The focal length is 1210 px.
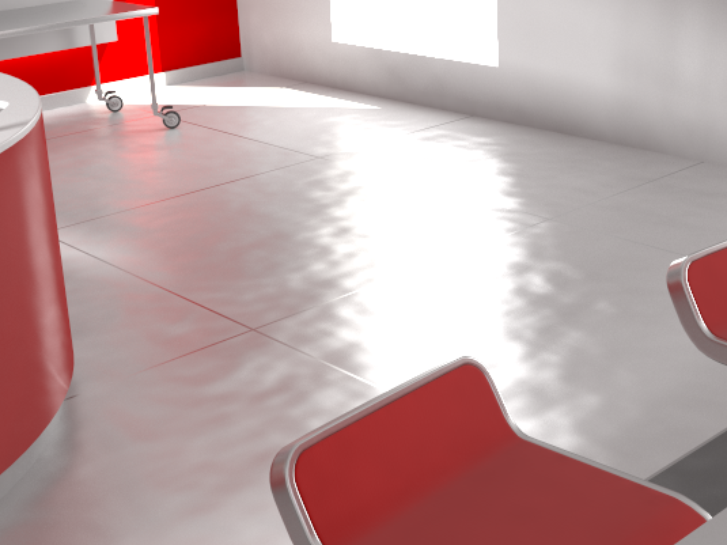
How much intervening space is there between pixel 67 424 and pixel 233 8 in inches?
201

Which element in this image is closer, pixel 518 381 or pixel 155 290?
pixel 518 381

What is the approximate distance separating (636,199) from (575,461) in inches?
142

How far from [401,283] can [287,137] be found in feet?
7.42

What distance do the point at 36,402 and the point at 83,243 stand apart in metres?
1.84

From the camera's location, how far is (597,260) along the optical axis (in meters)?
4.46

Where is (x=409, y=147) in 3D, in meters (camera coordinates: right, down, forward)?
(0.24, -0.64, 6.10)

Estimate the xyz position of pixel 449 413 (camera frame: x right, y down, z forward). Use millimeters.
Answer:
(119, 195, 1687)

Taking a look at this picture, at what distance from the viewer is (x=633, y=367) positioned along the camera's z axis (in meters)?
3.61

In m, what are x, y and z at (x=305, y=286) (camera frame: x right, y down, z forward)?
(-0.21, 0.05, 4.38)

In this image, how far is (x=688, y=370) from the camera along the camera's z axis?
357cm

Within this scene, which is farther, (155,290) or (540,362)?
(155,290)

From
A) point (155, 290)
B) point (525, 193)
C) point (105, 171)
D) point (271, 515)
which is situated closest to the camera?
point (271, 515)

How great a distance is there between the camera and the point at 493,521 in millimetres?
1545

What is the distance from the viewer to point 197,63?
800 centimetres

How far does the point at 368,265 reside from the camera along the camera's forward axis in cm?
453

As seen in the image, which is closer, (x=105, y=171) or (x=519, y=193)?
(x=519, y=193)

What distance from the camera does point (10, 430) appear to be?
3064 millimetres

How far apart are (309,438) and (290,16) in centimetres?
644

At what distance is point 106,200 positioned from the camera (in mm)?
5505

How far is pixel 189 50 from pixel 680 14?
11.8 ft

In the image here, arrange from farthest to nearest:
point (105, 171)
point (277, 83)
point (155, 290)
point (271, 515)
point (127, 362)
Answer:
point (277, 83)
point (105, 171)
point (155, 290)
point (127, 362)
point (271, 515)

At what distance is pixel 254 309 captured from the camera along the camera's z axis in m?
4.20
